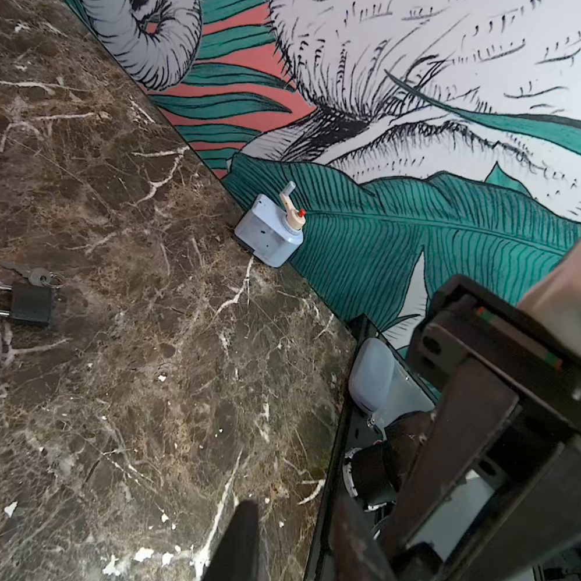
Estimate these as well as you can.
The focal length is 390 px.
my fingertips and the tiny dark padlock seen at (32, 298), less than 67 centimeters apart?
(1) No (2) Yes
(2) Yes
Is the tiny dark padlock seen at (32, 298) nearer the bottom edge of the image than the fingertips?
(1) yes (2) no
(2) no
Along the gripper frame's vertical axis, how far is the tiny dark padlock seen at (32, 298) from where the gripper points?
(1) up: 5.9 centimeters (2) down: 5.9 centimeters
(2) down: 5.9 centimeters
